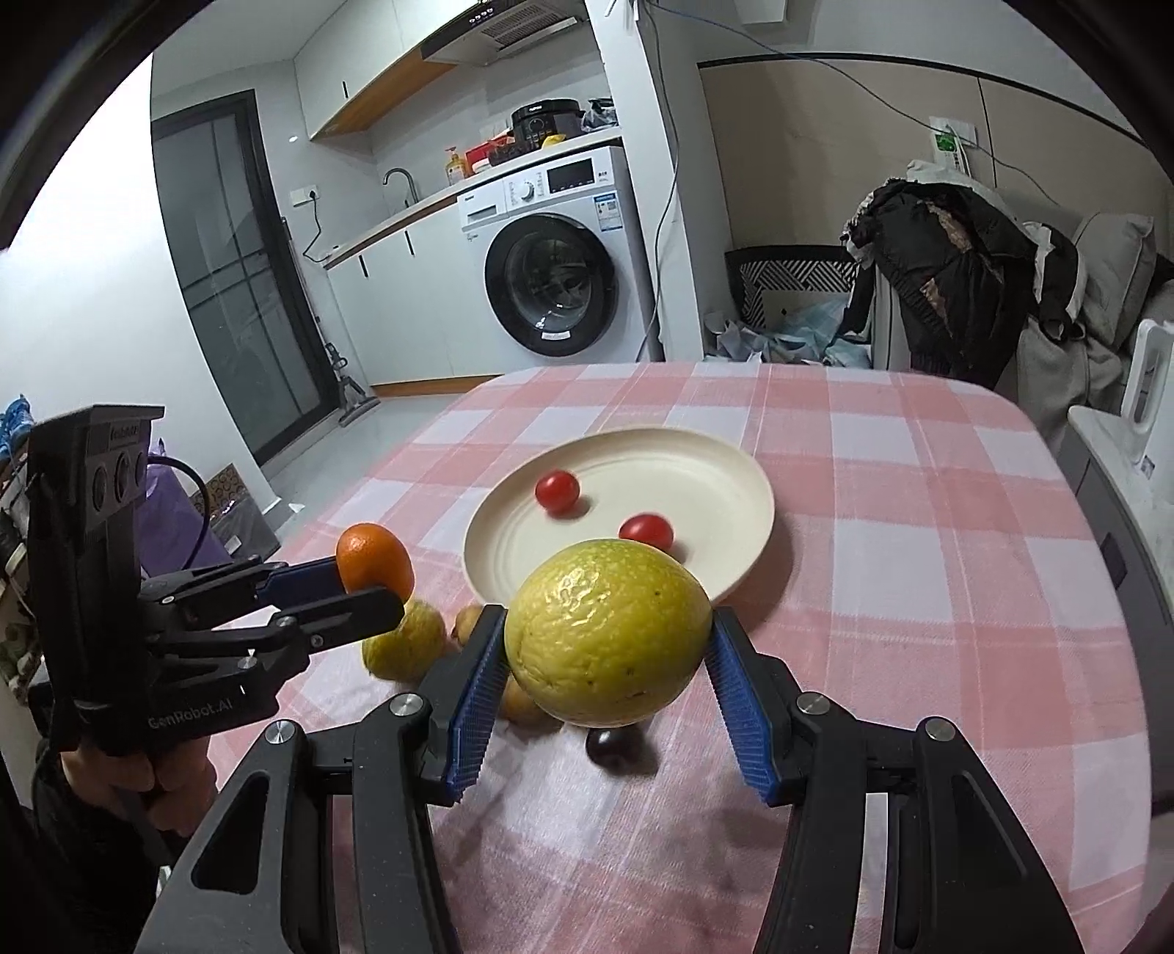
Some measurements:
How wide do my fingers need to spread to hold the yellow fruit at column 609, row 624 (mm)?
Answer: About 46 millimetres
Seen from the camera, which is farther off, the orange at column 373, row 558 or the cream plate?
Answer: The cream plate
